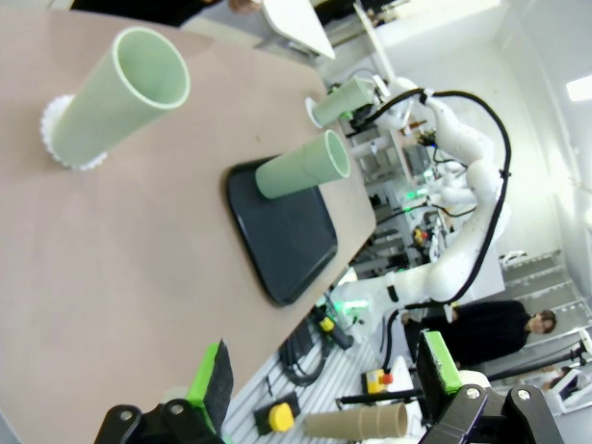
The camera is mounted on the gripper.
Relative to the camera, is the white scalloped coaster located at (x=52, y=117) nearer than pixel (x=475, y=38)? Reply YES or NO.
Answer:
YES.
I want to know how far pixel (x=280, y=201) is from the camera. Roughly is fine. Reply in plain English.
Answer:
Pixel (x=280, y=201) has a depth from the camera of 70 centimetres.
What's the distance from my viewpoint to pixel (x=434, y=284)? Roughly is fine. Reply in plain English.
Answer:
Looking through the camera, pixel (x=434, y=284) is about 96 centimetres away.
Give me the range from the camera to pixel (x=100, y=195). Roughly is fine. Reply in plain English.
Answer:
Pixel (x=100, y=195) sits 36 centimetres from the camera.
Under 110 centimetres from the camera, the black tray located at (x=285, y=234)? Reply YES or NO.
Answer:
YES.
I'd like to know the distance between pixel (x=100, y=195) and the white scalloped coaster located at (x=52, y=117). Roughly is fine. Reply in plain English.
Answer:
The vector from pixel (x=100, y=195) to the white scalloped coaster located at (x=52, y=117) has a length of 11 centimetres.
